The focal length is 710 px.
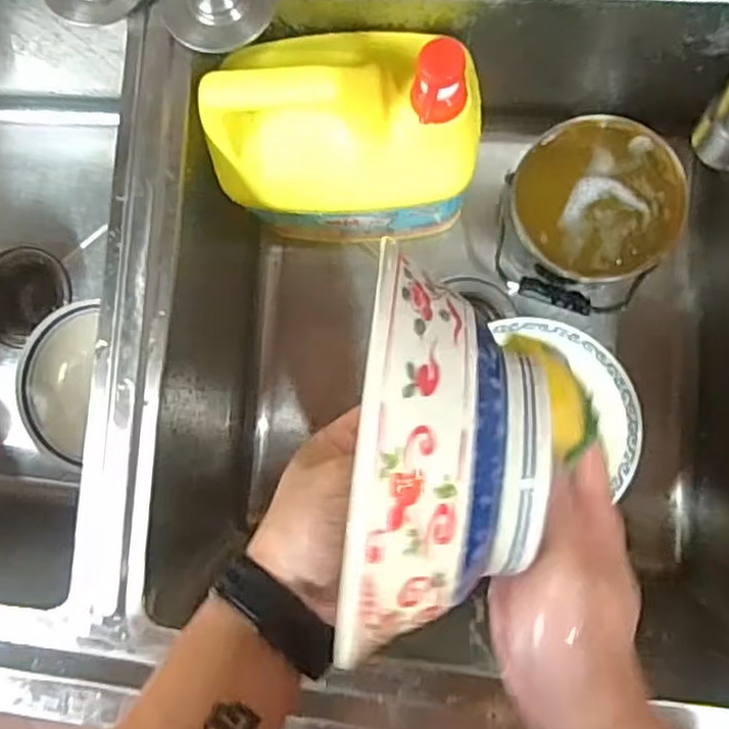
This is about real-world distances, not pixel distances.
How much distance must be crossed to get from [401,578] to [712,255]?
0.570 metres

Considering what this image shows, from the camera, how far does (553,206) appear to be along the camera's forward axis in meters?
0.616

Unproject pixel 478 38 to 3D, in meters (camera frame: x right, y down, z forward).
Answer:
(0.114, -0.326, 0.695)

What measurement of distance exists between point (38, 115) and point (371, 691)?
2.262ft

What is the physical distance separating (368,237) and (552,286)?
187 mm

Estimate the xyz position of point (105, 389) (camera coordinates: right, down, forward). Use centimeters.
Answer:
(-18.2, 1.7, 49.5)

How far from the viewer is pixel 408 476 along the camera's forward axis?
0.256 metres

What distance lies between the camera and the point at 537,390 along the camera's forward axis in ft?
0.992

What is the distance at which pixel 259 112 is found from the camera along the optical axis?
49.7 centimetres

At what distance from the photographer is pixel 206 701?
344 mm

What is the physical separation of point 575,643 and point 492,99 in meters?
0.562

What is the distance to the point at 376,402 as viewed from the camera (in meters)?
0.249

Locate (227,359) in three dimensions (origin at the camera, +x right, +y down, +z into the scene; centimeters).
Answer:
(-13.7, -0.5, 70.5)

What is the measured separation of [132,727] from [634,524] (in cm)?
55.6

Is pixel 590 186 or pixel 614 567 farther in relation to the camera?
pixel 590 186

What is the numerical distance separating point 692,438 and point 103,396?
55.2cm

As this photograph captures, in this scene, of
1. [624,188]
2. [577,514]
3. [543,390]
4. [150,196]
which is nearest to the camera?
[543,390]

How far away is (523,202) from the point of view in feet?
2.027

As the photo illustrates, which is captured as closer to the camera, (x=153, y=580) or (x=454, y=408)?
(x=454, y=408)

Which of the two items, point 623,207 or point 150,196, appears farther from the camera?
point 623,207

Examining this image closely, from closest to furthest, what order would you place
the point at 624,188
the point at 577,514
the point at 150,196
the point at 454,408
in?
the point at 454,408 < the point at 577,514 < the point at 150,196 < the point at 624,188

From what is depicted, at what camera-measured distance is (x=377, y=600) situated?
0.266 m

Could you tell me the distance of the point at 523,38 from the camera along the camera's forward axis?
678mm
